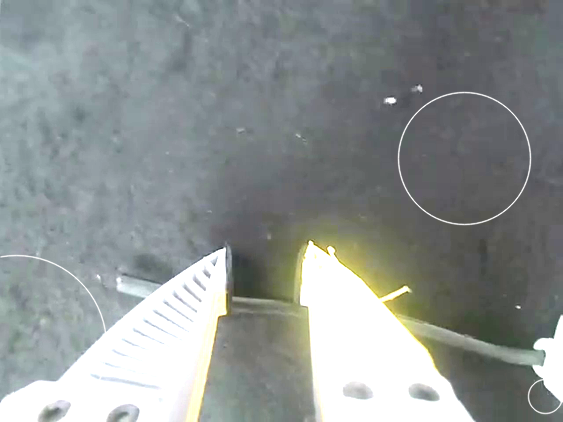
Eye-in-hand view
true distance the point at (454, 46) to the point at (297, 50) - 45 mm
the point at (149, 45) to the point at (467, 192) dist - 100 mm
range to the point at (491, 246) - 121 mm
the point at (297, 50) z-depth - 113 mm
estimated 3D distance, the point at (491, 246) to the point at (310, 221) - 55 mm
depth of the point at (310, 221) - 118 mm
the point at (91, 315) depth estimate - 118 mm
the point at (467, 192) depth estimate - 119 mm
